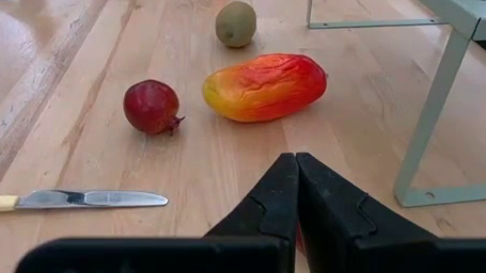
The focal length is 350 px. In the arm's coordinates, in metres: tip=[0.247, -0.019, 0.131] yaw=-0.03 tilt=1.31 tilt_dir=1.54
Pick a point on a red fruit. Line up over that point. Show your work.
Red fruit: at (150, 99)
Going straight down, the gripper lands: below the picture
Gap right in the picture ≈ -0.108 m
Gap up in the picture ≈ 0.169 m
Picture right, in the arm's axes = (cos(yaw), sin(yaw)) = (cos(-0.03), sin(-0.03)) = (1.000, -0.030)
Picture up, in the arm's axes = (-sin(yaw), cos(yaw)) = (0.030, 1.000)
Move = gap right × picture right + gap up × picture up = -0.108 × (1.000, -0.030) + 0.169 × (0.030, 1.000) = (-0.103, 0.172) m
Goal = tip + move = (0.247, -0.019) + (-0.103, 0.172) = (0.144, 0.153) m
Distance to move = √((-0.103)² + 0.172²) = 0.200 m
Lined up to begin with (within 0.02 m)? 0.200 ≥ 0.02, so no
